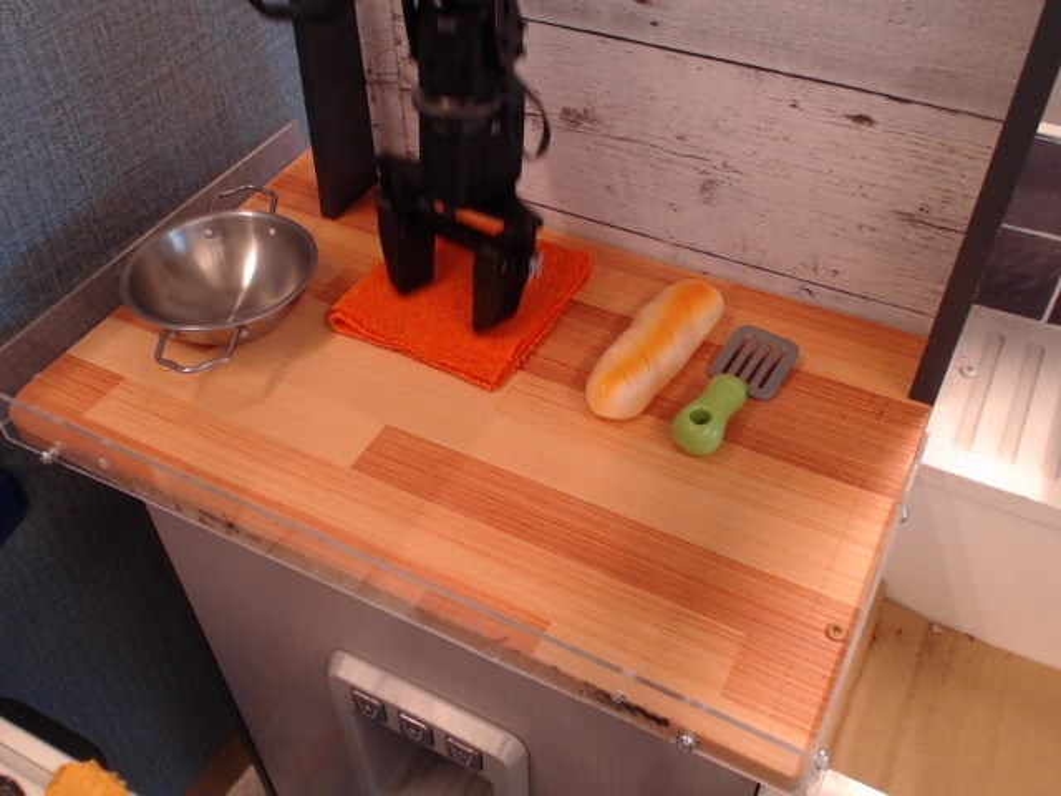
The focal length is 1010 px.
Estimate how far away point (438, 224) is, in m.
0.50
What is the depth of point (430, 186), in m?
0.48
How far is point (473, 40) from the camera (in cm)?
42.5
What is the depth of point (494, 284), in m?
0.48
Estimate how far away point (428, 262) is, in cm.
53.7
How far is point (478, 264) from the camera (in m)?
0.48
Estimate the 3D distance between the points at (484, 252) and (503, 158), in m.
0.05
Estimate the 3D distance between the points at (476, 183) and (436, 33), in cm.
7.1
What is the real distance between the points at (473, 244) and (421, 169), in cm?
4.2
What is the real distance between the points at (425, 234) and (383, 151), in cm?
4.7
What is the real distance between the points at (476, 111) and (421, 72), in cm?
2.9
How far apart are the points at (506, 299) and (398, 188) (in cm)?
7.7
